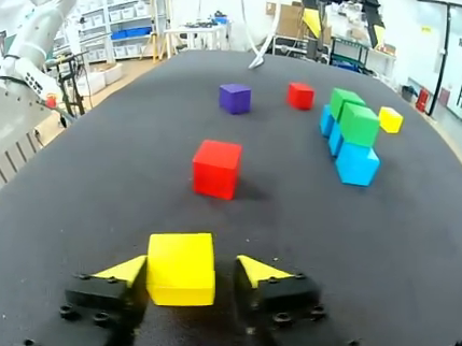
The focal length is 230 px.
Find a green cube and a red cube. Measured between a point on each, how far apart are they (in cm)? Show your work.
Green cube: pixel (360, 125), depth ≈ 15.9 cm
Red cube: pixel (217, 158), depth ≈ 15.7 cm
Offset in the image plane ≈ 13.1 cm
Depth offset = 15.9 - 15.7 = 0.2 cm
Distance = sqrt(offset in the image plane^2 + depth offset^2) = sqrt(13.1^2 + 0.2^2) = 13.1 cm
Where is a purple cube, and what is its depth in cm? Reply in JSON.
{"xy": [235, 96], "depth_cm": 26.4}
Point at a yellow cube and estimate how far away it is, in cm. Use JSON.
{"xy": [180, 278], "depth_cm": 8.6}
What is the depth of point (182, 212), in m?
0.16
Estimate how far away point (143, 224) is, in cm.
15.1
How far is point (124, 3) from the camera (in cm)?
327.4
